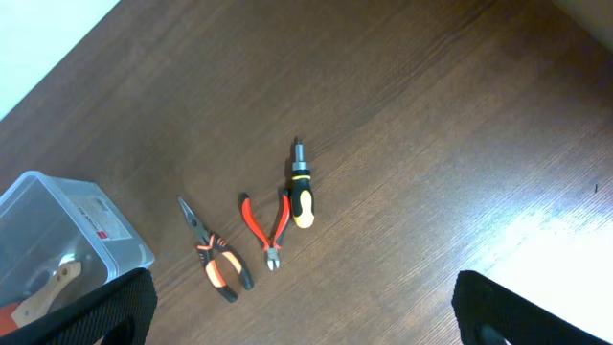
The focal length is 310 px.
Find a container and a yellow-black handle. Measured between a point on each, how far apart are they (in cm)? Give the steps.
Container: pixel (64, 225), depth ~ 48.5 cm
Yellow-black handle: pixel (303, 200), depth ~ 40.0 cm
Difference in the image plane ~ 37.9 cm
Depth difference = 48.5 - 40.0 = 8.5 cm
Distance = sqrt(difference in the image plane**2 + depth difference**2) = sqrt(37.9**2 + 8.5**2) = 38.8 cm
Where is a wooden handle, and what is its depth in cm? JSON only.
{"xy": [33, 310], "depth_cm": 46.1}
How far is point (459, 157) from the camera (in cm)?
40.2
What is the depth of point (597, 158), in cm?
37.6
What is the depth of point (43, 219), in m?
0.492
